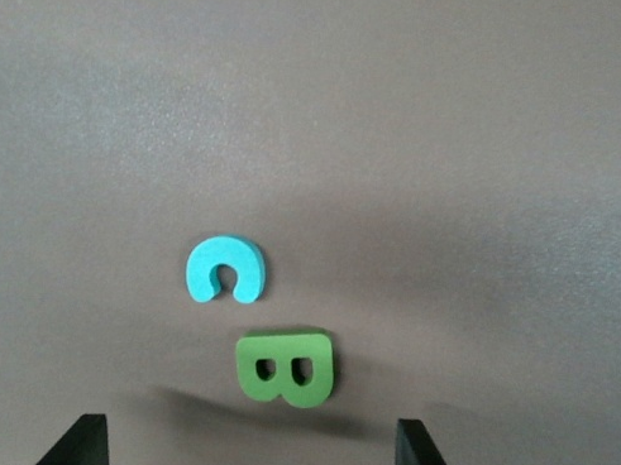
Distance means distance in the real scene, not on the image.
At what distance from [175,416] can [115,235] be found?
6.7 cm

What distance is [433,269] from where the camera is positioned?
0.521 ft

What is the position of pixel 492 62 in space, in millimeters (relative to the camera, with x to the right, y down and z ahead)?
(54, -51, 152)

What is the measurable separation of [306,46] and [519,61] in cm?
6.4

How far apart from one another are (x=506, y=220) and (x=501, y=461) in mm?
81

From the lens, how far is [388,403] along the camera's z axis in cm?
16.3

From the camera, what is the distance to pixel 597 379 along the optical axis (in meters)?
0.159

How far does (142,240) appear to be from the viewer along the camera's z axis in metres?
0.164

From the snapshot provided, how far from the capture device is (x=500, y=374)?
0.160 m

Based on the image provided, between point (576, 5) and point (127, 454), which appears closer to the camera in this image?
point (576, 5)

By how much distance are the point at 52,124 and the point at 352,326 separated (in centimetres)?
12.1

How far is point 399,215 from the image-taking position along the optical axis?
0.518 feet

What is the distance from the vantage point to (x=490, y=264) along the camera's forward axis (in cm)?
15.8

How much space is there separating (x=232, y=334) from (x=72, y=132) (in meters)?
0.087

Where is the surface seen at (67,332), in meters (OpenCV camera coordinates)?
(-0.087, 0.036, 0.168)

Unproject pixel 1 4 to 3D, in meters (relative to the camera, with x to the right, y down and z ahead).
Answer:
(-0.102, -0.076, 0.159)

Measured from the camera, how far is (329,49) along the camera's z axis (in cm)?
15.5

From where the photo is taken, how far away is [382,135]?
0.512 feet

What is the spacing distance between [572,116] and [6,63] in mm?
182
